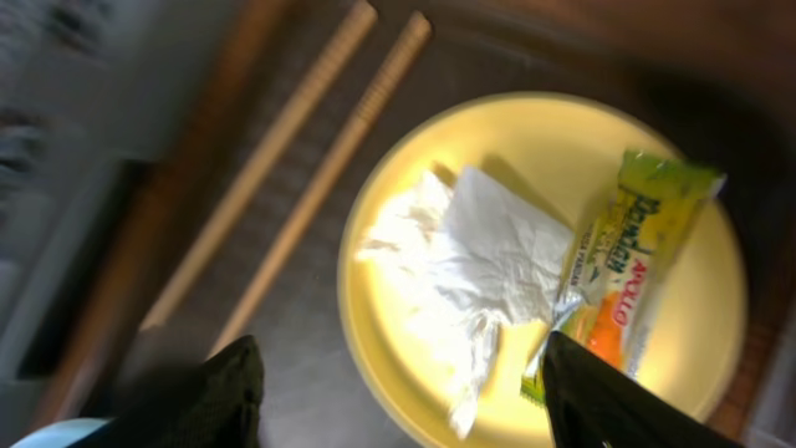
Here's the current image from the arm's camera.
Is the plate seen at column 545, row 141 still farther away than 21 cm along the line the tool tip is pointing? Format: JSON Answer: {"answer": false}
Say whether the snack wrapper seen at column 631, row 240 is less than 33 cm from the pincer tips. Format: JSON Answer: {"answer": true}
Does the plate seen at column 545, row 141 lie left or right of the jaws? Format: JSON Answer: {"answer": "right"}
